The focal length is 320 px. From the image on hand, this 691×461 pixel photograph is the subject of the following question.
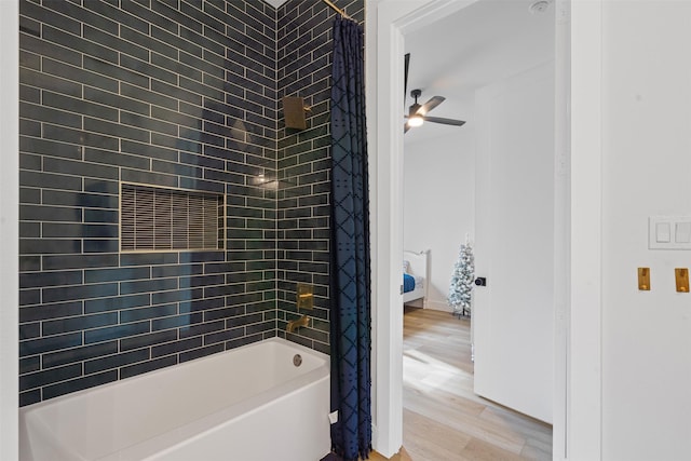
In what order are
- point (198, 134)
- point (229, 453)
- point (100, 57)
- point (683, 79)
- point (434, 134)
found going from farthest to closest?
point (434, 134) → point (198, 134) → point (100, 57) → point (229, 453) → point (683, 79)

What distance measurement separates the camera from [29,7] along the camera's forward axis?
1.40 metres

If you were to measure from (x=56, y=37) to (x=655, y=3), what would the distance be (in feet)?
7.87

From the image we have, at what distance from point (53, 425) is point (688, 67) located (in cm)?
277

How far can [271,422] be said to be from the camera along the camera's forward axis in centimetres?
147

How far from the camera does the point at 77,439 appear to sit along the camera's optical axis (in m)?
1.46

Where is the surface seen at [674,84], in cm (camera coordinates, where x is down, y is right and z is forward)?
(-49, 110, 108)

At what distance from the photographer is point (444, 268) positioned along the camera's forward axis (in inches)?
214

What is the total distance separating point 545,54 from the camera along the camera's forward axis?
110 inches

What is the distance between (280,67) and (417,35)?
1090 mm

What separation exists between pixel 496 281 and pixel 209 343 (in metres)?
2.03

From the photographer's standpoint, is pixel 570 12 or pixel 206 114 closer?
pixel 570 12

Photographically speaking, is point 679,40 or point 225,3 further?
point 225,3

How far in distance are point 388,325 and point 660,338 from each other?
44.0 inches

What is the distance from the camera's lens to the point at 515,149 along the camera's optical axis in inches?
91.1

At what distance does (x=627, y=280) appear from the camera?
3.79ft

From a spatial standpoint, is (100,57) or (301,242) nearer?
(100,57)

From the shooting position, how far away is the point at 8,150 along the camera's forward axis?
57 cm

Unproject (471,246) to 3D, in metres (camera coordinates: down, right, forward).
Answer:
(0.25, 1.92, 4.95)

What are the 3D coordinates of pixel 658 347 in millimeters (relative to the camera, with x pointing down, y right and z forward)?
(398, 1068, 1106)

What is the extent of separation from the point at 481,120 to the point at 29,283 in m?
2.86

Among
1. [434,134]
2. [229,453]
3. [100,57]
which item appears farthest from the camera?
[434,134]

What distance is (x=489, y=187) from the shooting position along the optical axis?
2467 millimetres
